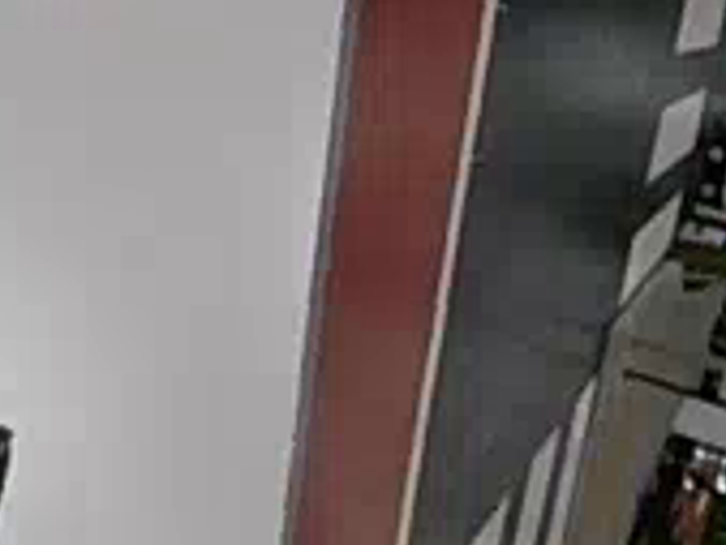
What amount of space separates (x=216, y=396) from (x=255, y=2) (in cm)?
23.4

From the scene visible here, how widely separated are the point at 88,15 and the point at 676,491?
11.431 metres

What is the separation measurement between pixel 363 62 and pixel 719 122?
8.048 m

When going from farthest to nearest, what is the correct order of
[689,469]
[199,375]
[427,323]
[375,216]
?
[689,469], [427,323], [375,216], [199,375]

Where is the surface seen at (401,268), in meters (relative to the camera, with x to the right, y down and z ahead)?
(0.125, -0.019, 2.977)

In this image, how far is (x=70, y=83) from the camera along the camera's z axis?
0.391 metres

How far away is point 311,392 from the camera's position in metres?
2.651

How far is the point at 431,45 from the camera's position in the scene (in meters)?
2.705

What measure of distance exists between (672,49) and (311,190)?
6.107m

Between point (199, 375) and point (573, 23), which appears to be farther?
point (573, 23)

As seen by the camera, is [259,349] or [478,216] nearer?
[259,349]

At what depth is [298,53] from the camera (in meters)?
0.536

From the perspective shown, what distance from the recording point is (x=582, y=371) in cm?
624.0

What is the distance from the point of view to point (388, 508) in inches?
137.19

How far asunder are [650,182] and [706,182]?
285.0 centimetres

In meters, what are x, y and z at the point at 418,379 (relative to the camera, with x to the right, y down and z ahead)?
(0.203, 0.379, 3.386)

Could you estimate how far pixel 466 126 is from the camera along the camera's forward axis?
10.190ft

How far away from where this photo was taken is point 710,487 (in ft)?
35.426

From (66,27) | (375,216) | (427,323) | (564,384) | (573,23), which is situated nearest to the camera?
(66,27)

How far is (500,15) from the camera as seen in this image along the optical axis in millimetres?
3141

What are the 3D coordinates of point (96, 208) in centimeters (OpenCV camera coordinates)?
(-12.2, -3.0, 42.8)

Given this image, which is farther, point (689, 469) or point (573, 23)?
point (689, 469)

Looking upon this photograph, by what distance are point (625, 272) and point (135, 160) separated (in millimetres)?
6647
